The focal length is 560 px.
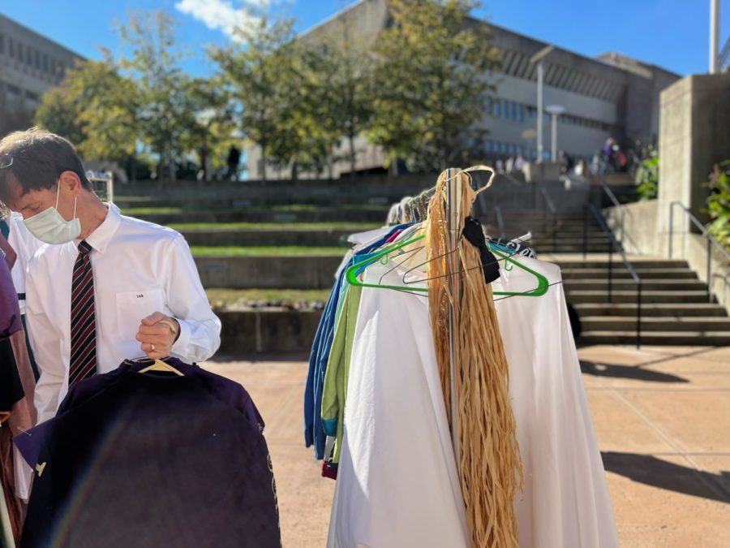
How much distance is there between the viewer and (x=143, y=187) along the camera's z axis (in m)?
22.6

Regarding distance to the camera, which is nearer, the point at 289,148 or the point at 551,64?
the point at 289,148

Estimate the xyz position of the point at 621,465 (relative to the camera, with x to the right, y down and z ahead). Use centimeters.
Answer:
(181, 135, 394)

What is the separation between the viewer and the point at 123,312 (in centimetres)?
202

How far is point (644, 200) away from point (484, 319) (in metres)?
12.6

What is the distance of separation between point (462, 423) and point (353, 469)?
1.39 feet

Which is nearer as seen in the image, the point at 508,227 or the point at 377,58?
the point at 508,227

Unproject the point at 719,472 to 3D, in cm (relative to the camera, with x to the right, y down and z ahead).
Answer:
(240, 134, 378)

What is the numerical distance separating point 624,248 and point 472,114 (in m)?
12.1

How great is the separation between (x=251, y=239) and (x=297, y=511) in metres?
9.30

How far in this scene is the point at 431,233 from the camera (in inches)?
82.1

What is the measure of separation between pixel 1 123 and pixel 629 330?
121 feet

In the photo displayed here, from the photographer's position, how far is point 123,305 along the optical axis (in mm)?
2014

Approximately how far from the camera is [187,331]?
6.26 ft

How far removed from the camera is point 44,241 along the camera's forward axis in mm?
1955

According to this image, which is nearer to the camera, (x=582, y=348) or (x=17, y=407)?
(x=17, y=407)

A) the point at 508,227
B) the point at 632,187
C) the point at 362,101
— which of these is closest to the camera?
the point at 508,227

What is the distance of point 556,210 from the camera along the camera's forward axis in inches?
607

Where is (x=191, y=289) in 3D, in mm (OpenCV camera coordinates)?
(-646, 57, 2074)

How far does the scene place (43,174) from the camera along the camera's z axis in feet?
6.17

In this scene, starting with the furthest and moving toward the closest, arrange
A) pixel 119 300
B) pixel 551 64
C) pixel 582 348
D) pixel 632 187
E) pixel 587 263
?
pixel 551 64 → pixel 632 187 → pixel 587 263 → pixel 582 348 → pixel 119 300

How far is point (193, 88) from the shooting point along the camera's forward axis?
72.7ft

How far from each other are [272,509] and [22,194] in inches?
53.4
